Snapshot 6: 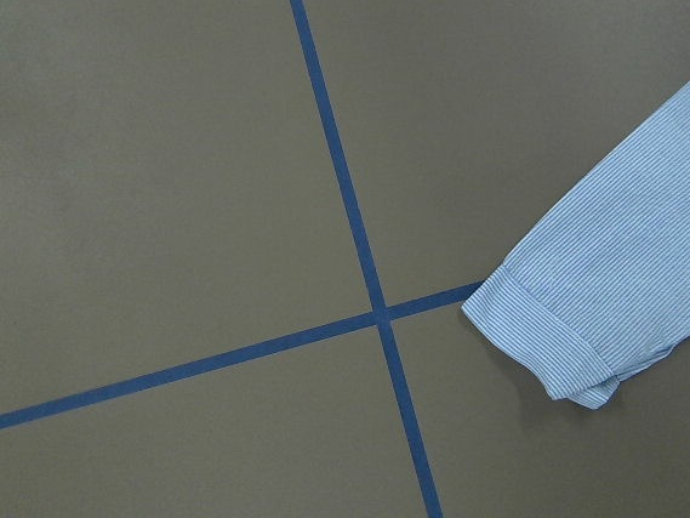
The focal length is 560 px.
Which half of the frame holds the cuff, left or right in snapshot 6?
right

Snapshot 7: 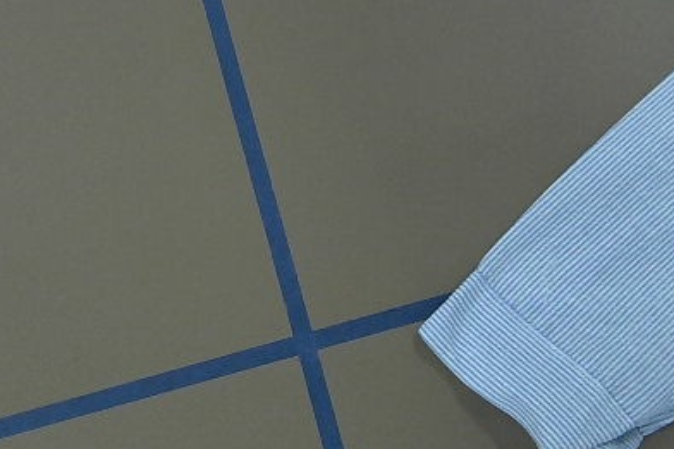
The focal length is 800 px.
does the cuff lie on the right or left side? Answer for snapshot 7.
right

